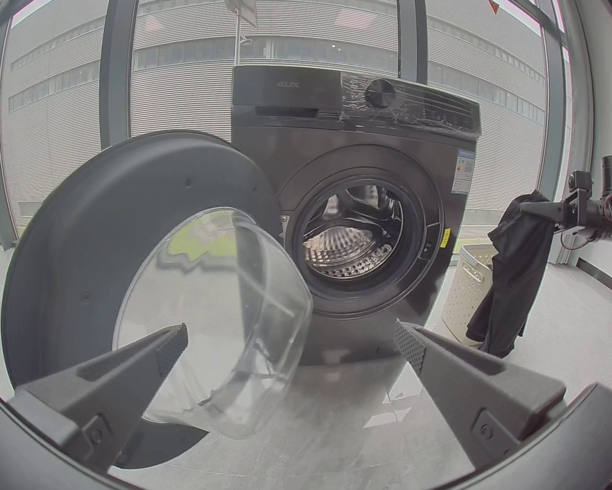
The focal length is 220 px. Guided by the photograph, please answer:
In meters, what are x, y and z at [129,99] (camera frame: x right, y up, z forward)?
(-0.909, 0.732, 0.773)

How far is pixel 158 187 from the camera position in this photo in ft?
0.51

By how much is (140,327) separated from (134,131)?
4.003 ft

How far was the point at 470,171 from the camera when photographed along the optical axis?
47.9cm

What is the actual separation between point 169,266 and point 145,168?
9.1 centimetres

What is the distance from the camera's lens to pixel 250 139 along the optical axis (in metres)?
0.39

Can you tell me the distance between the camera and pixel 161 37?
2.197ft

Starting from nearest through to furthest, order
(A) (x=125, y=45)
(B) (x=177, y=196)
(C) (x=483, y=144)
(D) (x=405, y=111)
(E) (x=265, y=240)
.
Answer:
(B) (x=177, y=196), (E) (x=265, y=240), (D) (x=405, y=111), (A) (x=125, y=45), (C) (x=483, y=144)

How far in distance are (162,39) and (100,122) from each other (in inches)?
21.00

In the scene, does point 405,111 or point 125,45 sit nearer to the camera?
point 405,111

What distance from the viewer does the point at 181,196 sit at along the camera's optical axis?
0.594ft

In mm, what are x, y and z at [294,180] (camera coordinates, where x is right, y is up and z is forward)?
(-23, 132, 443)

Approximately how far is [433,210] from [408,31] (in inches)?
38.60

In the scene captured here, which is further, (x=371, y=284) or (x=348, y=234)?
(x=348, y=234)

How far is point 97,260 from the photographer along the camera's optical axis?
114 millimetres

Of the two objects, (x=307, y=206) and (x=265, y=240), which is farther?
(x=307, y=206)

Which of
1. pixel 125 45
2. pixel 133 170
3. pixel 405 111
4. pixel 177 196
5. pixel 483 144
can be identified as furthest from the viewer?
pixel 483 144

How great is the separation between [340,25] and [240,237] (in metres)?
1.19

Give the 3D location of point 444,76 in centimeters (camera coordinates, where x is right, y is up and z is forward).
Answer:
(77.5, 86.4, 87.2)

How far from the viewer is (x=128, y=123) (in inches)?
32.20

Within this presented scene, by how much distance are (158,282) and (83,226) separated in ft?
0.28

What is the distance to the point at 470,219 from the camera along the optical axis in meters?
1.35

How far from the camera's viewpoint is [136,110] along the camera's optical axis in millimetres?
813
